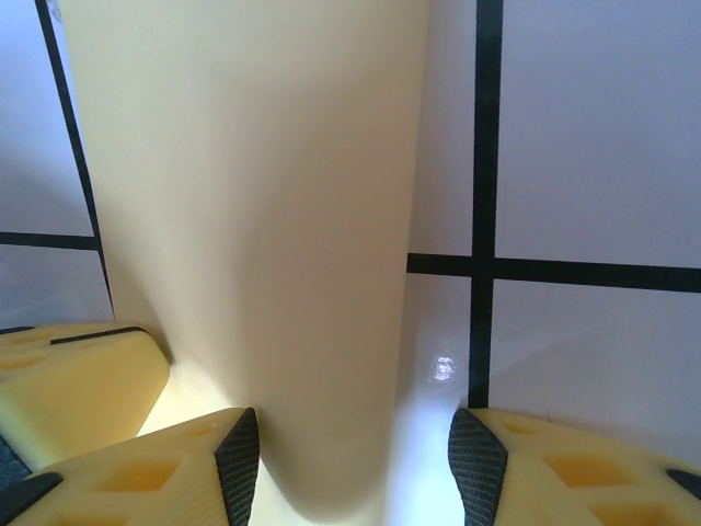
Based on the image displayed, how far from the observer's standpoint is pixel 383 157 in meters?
0.08

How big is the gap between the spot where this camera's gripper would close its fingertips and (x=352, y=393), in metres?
0.008

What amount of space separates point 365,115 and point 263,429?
81mm

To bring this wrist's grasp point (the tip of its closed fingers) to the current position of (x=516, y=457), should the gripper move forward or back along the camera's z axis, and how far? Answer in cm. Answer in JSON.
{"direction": "back", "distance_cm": 2.7}

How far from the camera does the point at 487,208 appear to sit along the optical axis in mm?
75

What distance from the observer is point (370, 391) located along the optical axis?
0.315 feet

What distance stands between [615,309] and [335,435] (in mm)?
66

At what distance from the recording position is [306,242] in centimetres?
9.0

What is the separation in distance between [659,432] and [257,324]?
0.270 feet

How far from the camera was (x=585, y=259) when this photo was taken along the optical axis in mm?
71

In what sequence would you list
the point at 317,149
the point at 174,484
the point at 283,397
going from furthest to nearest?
1. the point at 283,397
2. the point at 317,149
3. the point at 174,484

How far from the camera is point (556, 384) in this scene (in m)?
0.08

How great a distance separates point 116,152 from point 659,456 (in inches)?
4.91

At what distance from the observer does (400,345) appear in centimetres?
9.0

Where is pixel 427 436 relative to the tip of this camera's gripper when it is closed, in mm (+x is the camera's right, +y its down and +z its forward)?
(15, 3, 2)

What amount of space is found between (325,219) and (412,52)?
1.34 inches

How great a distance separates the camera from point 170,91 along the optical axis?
0.302 ft

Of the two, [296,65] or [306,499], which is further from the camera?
[306,499]

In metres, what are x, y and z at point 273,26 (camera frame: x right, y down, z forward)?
(-0.014, -0.044, 0.079)

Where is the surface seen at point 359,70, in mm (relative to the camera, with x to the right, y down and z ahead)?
(2, -34, 75)

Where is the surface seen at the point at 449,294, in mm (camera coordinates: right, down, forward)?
(19, 5, 83)

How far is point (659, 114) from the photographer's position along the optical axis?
6.2 centimetres

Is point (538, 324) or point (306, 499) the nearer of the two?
point (538, 324)

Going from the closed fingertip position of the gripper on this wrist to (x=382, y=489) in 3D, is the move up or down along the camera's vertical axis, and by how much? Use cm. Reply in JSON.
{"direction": "down", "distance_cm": 1.9}

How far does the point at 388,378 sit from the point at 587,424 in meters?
0.04

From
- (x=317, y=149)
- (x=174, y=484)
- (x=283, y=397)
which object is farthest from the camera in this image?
(x=283, y=397)

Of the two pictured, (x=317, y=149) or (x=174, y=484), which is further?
(x=317, y=149)
